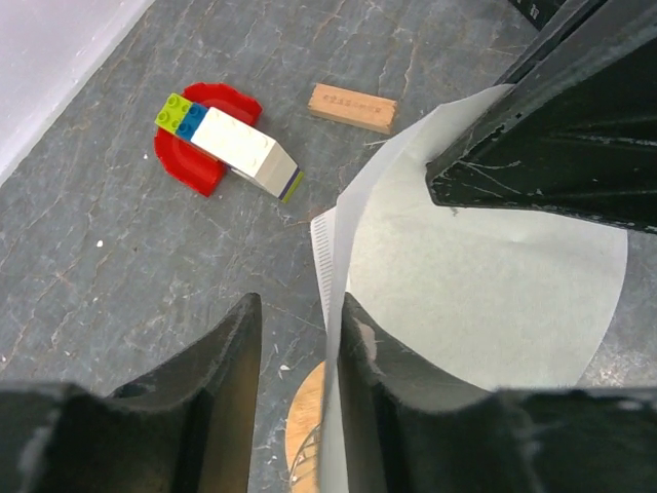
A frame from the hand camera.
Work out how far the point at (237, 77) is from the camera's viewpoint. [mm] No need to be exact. 425 mm
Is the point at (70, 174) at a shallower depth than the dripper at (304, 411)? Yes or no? no
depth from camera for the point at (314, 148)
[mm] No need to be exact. 396 mm
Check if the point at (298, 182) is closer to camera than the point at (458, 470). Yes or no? no
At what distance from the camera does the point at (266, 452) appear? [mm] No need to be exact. 362 mm
